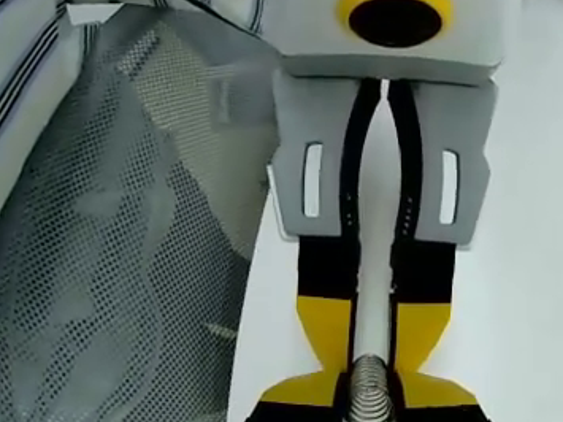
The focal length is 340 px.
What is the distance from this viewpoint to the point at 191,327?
24.5cm

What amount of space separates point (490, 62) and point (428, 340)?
99 mm

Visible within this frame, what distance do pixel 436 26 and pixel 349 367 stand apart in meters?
0.119

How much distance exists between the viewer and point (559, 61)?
25.2 cm

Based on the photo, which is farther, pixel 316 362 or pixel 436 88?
pixel 316 362

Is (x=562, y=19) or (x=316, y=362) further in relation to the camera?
(x=562, y=19)

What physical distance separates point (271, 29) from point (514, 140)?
242mm

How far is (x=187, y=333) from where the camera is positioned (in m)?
0.240

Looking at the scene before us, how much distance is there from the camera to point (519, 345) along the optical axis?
0.529ft

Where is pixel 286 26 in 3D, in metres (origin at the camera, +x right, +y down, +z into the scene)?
(-0.001, -0.050, 0.082)

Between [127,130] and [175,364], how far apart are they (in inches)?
6.89

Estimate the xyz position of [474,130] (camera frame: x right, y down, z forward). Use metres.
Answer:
(0.067, -0.030, 0.103)

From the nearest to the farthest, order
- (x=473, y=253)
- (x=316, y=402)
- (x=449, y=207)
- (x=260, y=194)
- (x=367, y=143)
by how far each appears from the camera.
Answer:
(x=316, y=402), (x=449, y=207), (x=473, y=253), (x=367, y=143), (x=260, y=194)

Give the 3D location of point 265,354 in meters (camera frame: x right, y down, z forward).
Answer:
(-0.014, 0.097, 0.216)

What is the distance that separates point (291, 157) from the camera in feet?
0.399

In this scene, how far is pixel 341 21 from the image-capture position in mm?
74

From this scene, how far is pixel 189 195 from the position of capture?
270 millimetres

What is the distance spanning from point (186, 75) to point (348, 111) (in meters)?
0.214

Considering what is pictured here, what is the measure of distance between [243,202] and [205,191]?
0.128 ft

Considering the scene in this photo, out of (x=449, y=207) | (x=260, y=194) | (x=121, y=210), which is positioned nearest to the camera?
(x=449, y=207)

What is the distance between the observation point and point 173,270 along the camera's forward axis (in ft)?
0.806

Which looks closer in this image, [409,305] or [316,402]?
[316,402]

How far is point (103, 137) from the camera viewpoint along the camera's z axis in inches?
8.63
